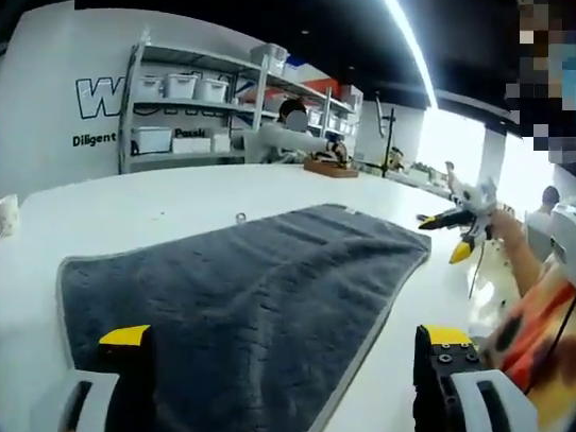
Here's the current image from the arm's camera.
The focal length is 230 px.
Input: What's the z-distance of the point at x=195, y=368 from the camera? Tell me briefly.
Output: Close to 145 millimetres.
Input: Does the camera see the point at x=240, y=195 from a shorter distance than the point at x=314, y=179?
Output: yes
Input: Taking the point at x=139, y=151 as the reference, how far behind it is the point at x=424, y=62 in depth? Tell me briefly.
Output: 509 millimetres, approximately.
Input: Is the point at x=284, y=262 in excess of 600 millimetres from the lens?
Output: no
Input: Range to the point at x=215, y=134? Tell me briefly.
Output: About 2515 millimetres.
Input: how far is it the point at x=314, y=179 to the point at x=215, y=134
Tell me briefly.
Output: About 1899 millimetres.
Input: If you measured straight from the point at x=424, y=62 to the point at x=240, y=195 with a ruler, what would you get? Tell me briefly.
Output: Looks like 3598 millimetres.
